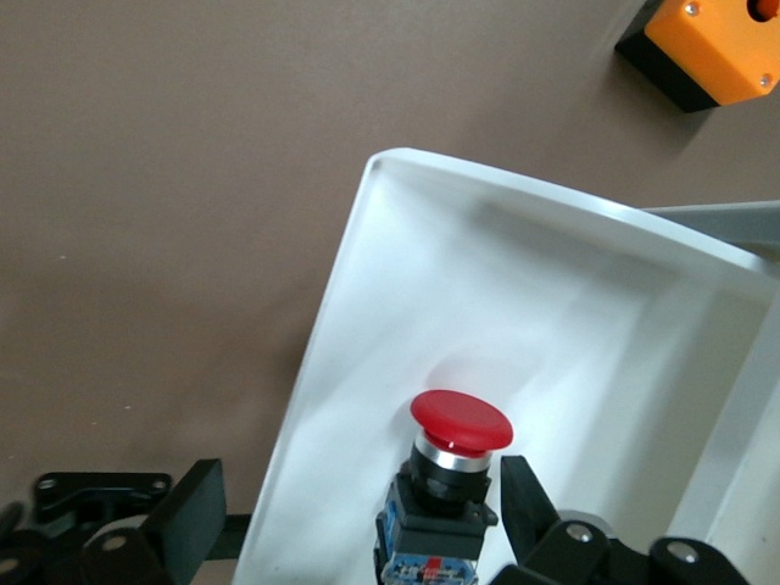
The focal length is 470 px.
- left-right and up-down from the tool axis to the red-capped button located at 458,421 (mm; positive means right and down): 34, -15
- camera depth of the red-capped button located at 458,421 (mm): 164
